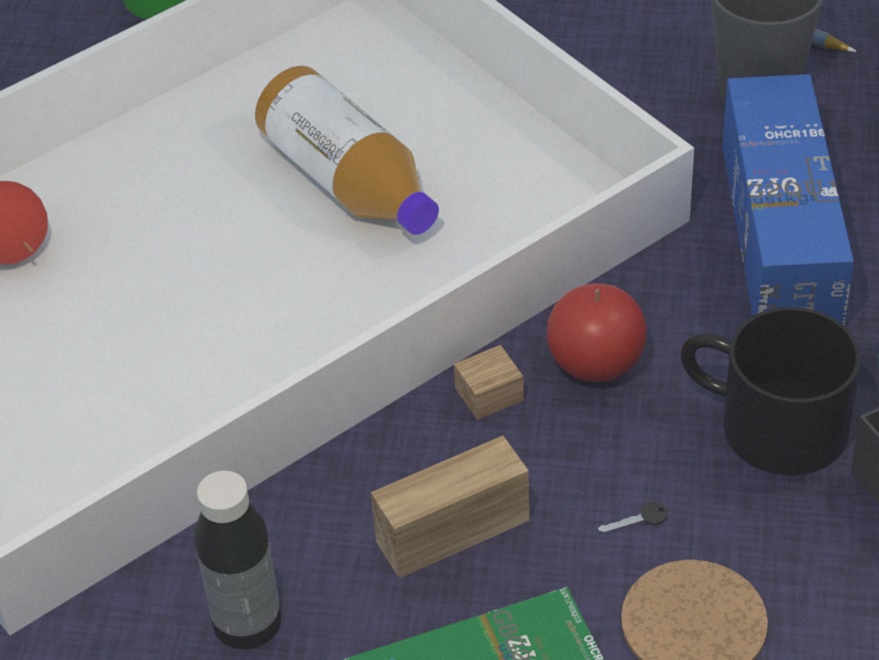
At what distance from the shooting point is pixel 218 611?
1.299 meters

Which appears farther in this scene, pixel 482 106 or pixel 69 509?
pixel 482 106

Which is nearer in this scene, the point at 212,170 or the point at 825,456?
the point at 825,456

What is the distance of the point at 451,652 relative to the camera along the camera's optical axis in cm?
129.0

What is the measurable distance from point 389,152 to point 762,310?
30.5 centimetres

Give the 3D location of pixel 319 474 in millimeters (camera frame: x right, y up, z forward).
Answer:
(-83, -100, 1419)

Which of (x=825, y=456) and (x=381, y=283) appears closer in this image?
(x=825, y=456)

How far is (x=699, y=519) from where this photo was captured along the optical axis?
1378mm

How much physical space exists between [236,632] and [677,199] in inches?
19.17

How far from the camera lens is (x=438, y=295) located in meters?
1.428

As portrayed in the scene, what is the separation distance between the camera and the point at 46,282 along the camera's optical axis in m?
1.556

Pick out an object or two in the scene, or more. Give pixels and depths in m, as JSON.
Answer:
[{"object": "key", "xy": [645, 516], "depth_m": 1.378}, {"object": "bottle", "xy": [236, 563], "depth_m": 1.256}]

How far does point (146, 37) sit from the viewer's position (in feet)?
5.426

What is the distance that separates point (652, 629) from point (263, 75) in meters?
0.635

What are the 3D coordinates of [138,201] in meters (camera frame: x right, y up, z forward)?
(-0.237, 0.101, 1.613)

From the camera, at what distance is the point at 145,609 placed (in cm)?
134.7

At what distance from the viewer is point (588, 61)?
5.612ft

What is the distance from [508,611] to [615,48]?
595 millimetres
